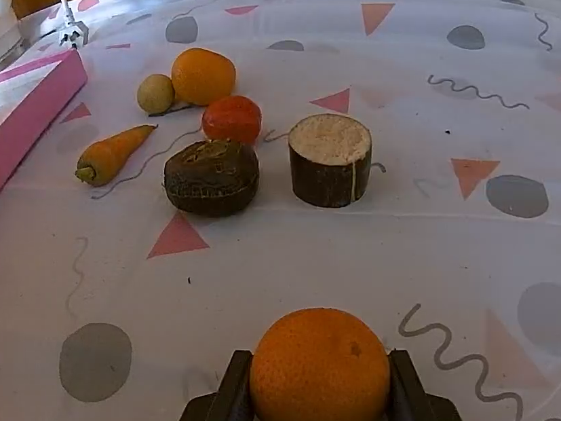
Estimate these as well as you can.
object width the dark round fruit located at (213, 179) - 4 cm.
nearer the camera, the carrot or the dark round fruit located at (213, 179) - The dark round fruit.
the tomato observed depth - 20 cm.
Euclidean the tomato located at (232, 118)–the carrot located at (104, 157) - 7 cm.
